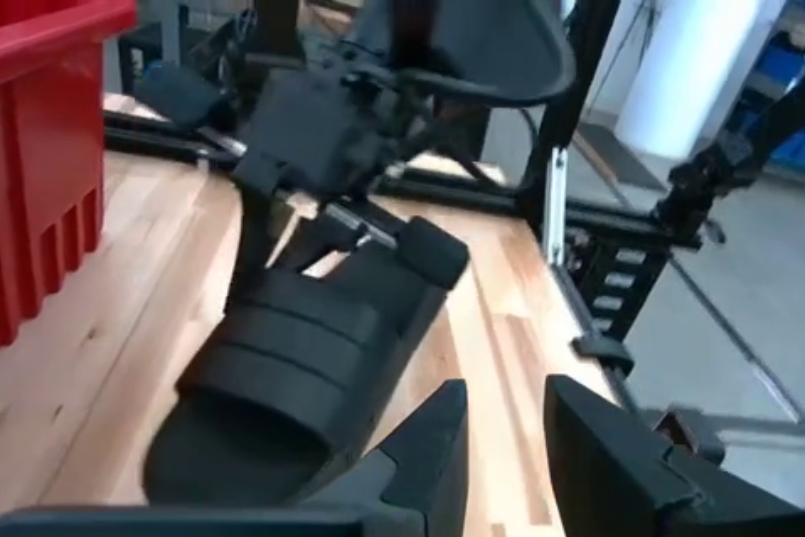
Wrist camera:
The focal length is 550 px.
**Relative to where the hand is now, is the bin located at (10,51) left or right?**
Left.

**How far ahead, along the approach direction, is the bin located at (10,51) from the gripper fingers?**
~20.2 cm.

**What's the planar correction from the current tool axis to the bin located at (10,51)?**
23.7 cm to the left and 8.4 cm up.

